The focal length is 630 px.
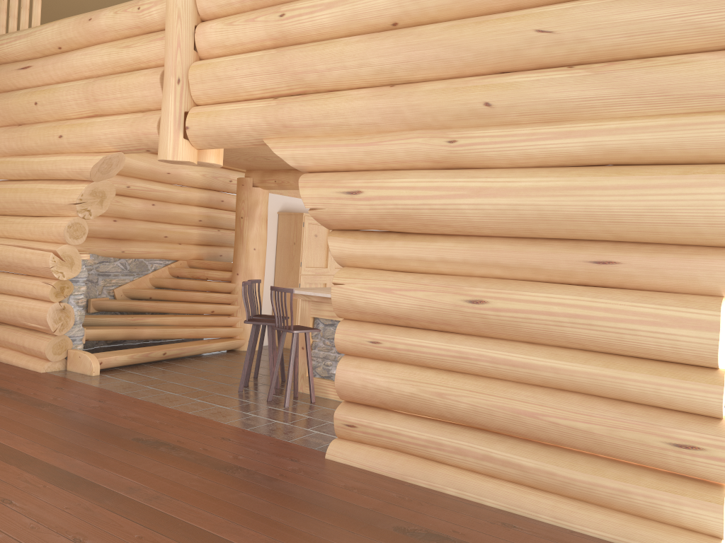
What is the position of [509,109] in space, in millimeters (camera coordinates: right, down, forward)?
(1074, -1182, 4589)

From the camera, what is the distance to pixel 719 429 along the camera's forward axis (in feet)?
12.5

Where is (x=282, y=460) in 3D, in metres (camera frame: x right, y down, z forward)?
(-0.66, 1.57, 5.19)

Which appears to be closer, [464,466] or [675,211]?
[675,211]

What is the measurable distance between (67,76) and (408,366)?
591 cm

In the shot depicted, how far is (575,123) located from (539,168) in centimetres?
39

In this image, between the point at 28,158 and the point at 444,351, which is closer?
the point at 444,351

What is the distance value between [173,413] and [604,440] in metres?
4.20

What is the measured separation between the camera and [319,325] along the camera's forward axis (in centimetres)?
766

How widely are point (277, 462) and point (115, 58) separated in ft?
16.5

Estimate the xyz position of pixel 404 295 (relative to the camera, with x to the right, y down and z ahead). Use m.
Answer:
(0.34, 0.19, 5.00)

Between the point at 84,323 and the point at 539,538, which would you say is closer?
the point at 539,538

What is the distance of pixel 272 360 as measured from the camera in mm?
7561

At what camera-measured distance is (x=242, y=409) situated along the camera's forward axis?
265 inches

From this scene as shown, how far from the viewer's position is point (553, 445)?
4.52 meters

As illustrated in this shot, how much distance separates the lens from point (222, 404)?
6876 mm

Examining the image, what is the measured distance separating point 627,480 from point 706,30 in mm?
2910

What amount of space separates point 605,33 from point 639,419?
2.57 meters

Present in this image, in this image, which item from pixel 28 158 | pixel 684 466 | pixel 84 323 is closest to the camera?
pixel 684 466

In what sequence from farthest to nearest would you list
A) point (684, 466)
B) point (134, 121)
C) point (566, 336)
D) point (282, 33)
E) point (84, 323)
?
point (84, 323) → point (134, 121) → point (282, 33) → point (566, 336) → point (684, 466)

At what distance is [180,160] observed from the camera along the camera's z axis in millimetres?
6545

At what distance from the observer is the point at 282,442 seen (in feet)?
18.6

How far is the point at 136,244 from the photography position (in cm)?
1030
